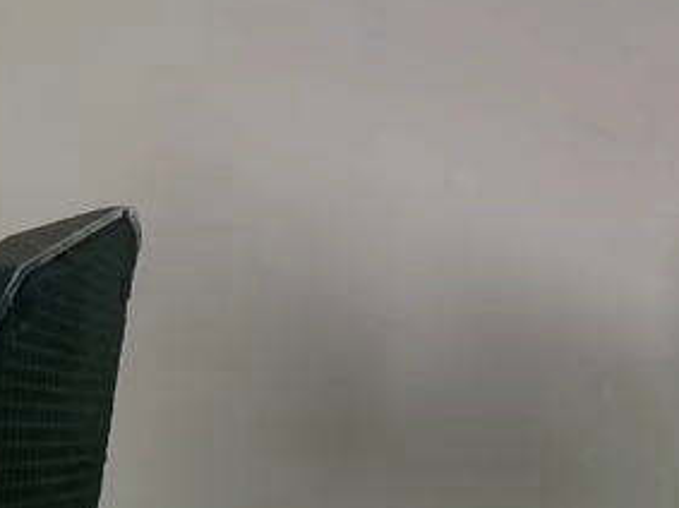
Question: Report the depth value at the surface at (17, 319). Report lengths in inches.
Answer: 2.8

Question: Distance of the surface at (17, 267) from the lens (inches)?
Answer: 3.0

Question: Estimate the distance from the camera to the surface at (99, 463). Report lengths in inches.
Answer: 3.5

